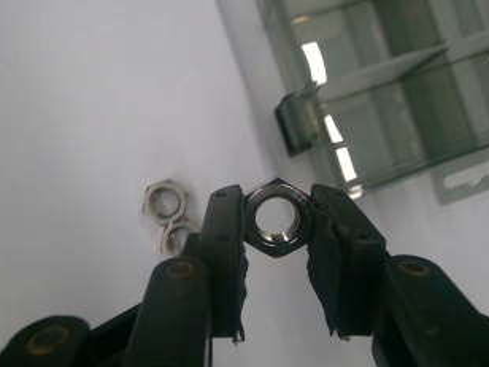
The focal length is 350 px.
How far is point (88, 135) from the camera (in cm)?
17.5
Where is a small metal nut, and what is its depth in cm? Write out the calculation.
Location: (165, 186)
Endpoints: (165, 181), (165, 224)
Apparent size = 224 − 181 = 43 px
Actual size ≈ 2.1 cm
Depth = focal length × actual size / apparent size = 350 × 2.1 / 43 = 17.1 cm
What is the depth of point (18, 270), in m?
0.17
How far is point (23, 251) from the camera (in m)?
0.17
